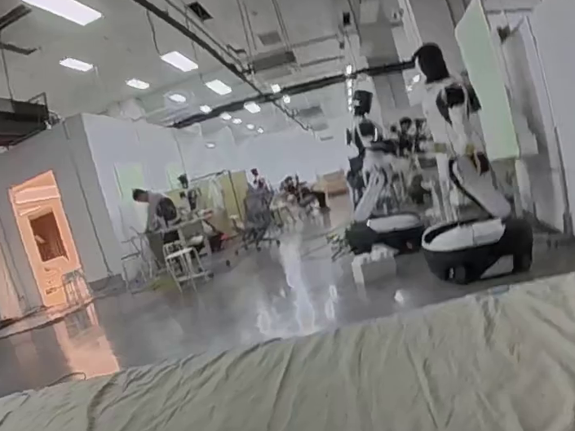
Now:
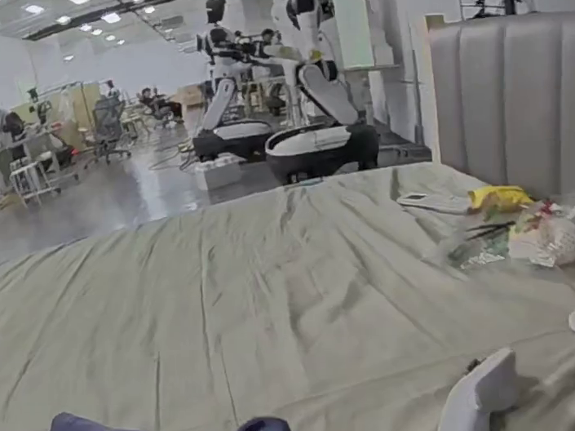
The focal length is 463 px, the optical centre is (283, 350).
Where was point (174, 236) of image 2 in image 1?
[378, 345]
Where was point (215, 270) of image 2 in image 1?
[436, 387]
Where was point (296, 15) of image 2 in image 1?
[447, 110]
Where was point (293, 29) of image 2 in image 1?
[444, 124]
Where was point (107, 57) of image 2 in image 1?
[247, 145]
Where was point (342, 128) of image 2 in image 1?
[497, 221]
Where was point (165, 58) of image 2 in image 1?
[304, 146]
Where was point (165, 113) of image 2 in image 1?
[310, 201]
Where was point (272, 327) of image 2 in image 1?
out of view
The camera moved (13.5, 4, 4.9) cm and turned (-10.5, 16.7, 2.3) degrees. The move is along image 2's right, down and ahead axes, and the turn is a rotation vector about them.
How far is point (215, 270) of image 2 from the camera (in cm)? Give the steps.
In image 1: (436, 387)
Lens distortion: too large to triangulate
Depth ≈ 71.2 cm
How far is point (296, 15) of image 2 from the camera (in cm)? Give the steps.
In image 1: (447, 110)
Lens distortion: too large to triangulate
Depth ≈ 224.7 cm
